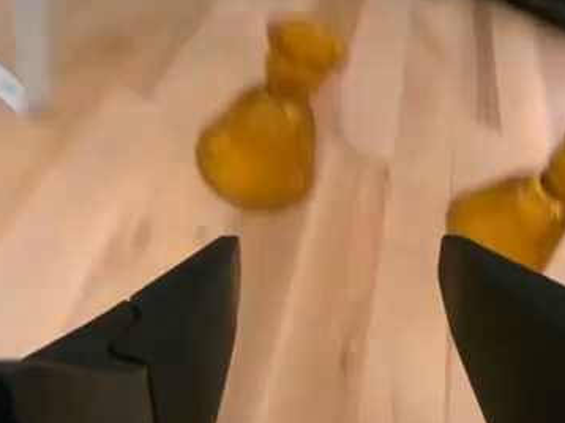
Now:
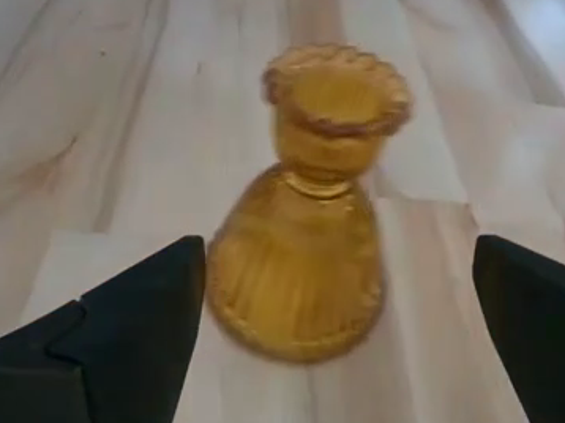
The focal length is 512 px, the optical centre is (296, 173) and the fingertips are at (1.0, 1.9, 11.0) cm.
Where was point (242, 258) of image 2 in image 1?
[225, 134]
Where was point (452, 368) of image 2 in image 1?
[332, 247]
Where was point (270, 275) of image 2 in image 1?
[238, 149]
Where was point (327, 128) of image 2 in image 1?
[294, 57]
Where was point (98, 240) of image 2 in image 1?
[140, 100]
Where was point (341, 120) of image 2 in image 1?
[304, 54]
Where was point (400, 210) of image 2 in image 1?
[341, 151]
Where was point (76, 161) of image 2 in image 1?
[144, 44]
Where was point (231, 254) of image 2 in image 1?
[219, 130]
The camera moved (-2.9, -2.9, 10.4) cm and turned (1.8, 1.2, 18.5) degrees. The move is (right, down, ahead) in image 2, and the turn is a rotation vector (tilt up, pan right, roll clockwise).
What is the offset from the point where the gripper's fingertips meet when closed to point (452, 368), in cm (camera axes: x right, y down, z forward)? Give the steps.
Match in image 1: (332, 247)
Lens distortion: small
Corrected for the turn = (332, 247) rotated by (-1.8, -1.2, -18.5) degrees = (346, 249)
Disparity in y = 249 - 368 = -119 px
Pixels from centre = 249 - 173 = 76 px
Depth = (focal length * move down - pixels from centre * move ahead) / disparity = (512 * (-2.9) - 76 * 10.4) / (-119) = (-1484.8 - 790.4) / (-119) = -2275.2 / (-119) = 19.1 cm
Right of the camera = (x - centre x) * depth / focal length = (452 - 296) * 19.1 / 512 = 5.8 cm
Down from the camera = (y - centre y) * depth / focal length = (368 - 173) * 19.1 / 512 = 7.3 cm
From the fingertips = (right, down, depth) - fingertips = (5.8, 7.3, 19.1) - (1.0, 1.9, 11.0) = (4.8, 5.4, 8.1) cm
Is that point where the fingertips would close? no
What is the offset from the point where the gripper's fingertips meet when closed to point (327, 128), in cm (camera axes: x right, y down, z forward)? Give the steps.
Match in image 1: (294, 57)
Lens distortion: small
Corrected for the turn = (294, 57) rotated by (-1.8, -1.2, -18.5) degrees = (250, 82)
Disparity in x = 250 - 327 = -77 px
Pixels from centre = 250 - 296 = -46 px
Depth = (focal length * move right - pixels from centre * move ahead) / disparity = (512 * (-2.9) - (-46) * 10.4) / (-77) = (-1484.8 - (-478.4)) / (-77) = -1006.4 / (-77) = 13.1 cm
Right of the camera = (x - centre x) * depth / focal length = (327 - 296) * 13.1 / 512 = 0.8 cm
Down from the camera = (y - centre y) * depth / focal length = (128 - 173) * 13.1 / 512 = -1.2 cm
From the fingertips = (right, down, depth) - fingertips = (0.8, -1.2, 13.1) - (1.0, 1.9, 11.0) = (-0.2, -3.1, 2.1) cm
Is that point where the fingertips would close? no
